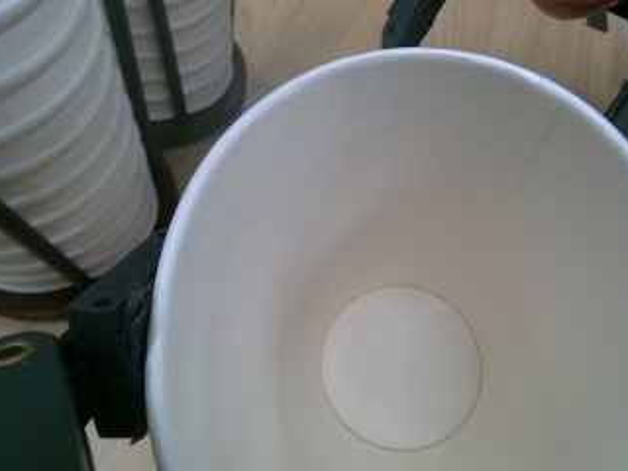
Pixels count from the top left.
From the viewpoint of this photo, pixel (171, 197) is 223 millimetres away.
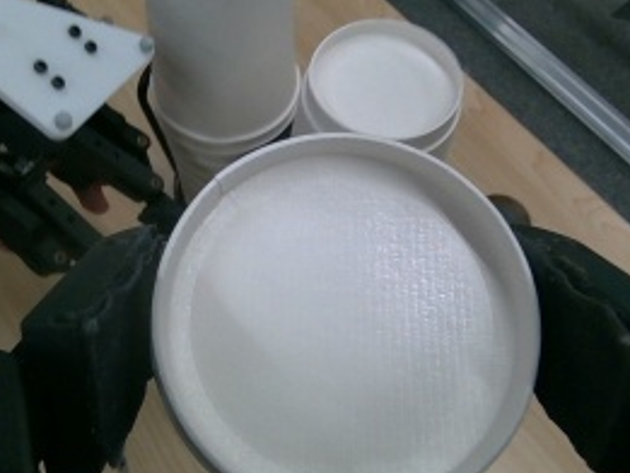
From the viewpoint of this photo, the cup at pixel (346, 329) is 83 millimetres away.
